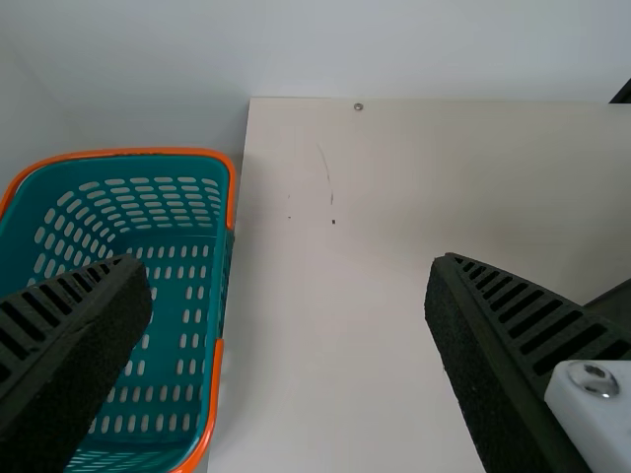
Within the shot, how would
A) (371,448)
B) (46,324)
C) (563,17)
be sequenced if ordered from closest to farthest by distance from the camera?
1. (46,324)
2. (371,448)
3. (563,17)

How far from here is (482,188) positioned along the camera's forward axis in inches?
20.71

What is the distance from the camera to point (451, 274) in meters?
0.102

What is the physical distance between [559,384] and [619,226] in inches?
22.37

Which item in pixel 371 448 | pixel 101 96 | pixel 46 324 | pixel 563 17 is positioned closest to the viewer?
pixel 46 324

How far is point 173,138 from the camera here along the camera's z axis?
26.86 inches

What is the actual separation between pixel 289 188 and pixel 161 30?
0.881 feet

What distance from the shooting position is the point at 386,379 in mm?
410

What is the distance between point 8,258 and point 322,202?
0.366 metres

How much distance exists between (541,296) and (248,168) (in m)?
0.485

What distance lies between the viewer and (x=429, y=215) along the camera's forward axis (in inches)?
19.92

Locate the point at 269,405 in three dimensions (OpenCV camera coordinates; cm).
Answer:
(-4.8, 18.2, 39.7)

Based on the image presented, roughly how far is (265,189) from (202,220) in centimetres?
14.5

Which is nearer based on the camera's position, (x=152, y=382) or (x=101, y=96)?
(x=152, y=382)

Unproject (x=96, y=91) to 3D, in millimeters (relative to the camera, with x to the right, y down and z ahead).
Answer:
(-339, -215, 589)

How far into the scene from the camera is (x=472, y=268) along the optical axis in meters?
0.102

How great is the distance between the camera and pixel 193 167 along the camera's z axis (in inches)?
20.02

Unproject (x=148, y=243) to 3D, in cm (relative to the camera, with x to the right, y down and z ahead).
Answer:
(-27.4, 2.2, 62.9)

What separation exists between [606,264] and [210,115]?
609 mm

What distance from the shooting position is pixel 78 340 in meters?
0.078

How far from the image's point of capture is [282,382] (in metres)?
0.407

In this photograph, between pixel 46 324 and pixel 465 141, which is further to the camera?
pixel 465 141

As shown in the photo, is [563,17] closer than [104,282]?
No
